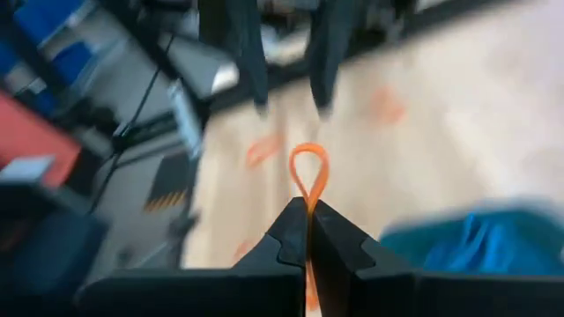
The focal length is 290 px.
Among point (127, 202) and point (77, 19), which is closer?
point (127, 202)

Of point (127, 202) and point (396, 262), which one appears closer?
point (396, 262)

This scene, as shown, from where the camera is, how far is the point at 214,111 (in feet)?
2.098

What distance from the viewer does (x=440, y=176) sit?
1.164 feet

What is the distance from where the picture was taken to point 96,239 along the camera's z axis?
1096mm

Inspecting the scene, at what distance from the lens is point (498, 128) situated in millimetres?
363

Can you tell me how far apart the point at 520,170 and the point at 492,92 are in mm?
135

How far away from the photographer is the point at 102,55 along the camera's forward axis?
3.692 meters

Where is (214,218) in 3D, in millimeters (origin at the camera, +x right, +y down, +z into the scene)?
(-110, 94, 460)

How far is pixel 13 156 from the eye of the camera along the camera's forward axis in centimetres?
176.5

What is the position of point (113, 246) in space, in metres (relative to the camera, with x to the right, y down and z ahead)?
(-1.052, 0.529, 1.756)

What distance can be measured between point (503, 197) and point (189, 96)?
556mm

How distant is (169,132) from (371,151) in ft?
1.550

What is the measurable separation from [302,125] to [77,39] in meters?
4.260

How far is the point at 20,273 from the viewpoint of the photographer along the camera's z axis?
105.8cm

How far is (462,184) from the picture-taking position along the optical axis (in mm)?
338

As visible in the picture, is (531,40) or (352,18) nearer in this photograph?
(352,18)
